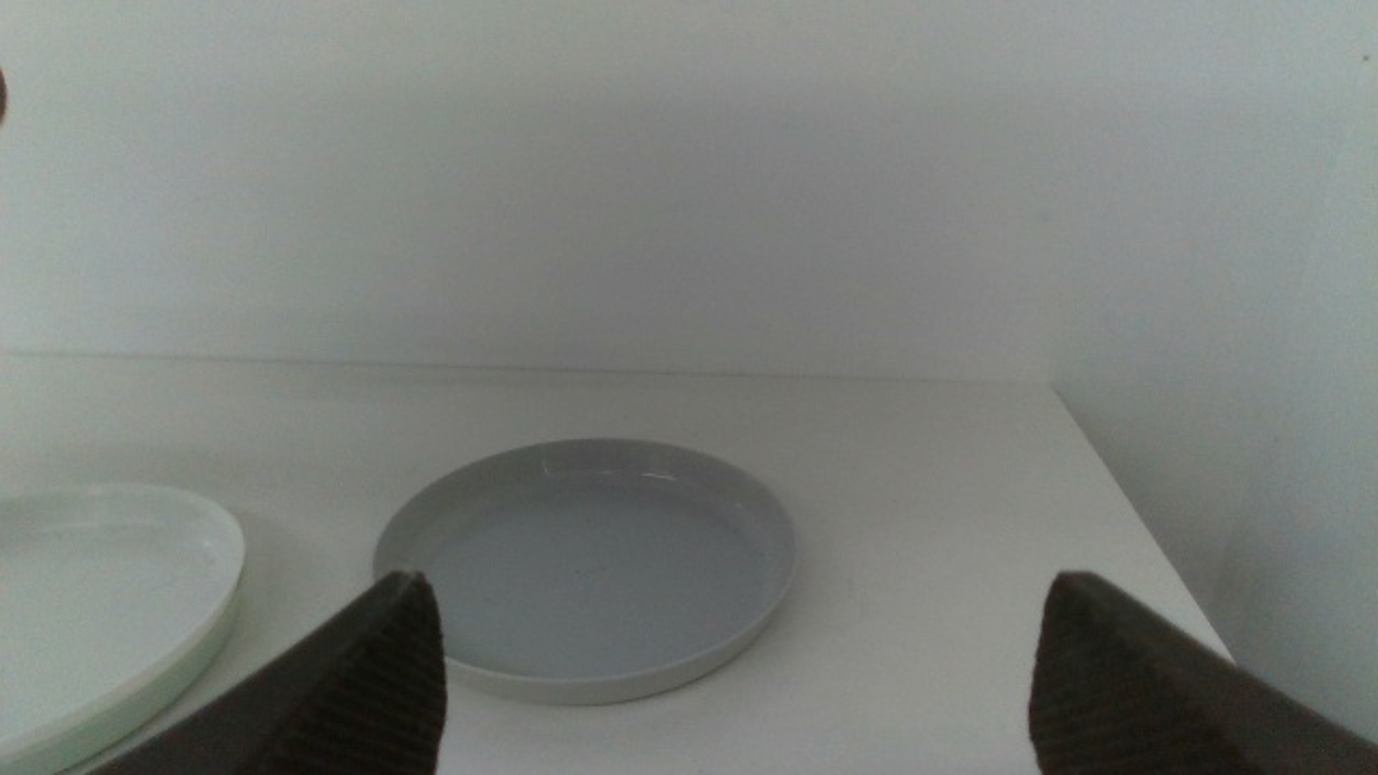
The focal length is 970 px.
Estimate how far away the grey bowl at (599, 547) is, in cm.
42.7
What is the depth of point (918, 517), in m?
0.499
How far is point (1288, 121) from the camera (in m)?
0.570
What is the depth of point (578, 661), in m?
0.387
